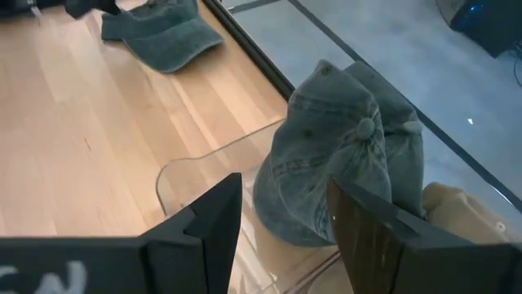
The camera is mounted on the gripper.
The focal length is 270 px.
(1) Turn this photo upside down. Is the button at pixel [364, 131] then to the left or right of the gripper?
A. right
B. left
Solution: B
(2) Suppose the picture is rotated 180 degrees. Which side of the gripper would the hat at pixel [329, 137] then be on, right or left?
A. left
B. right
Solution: A
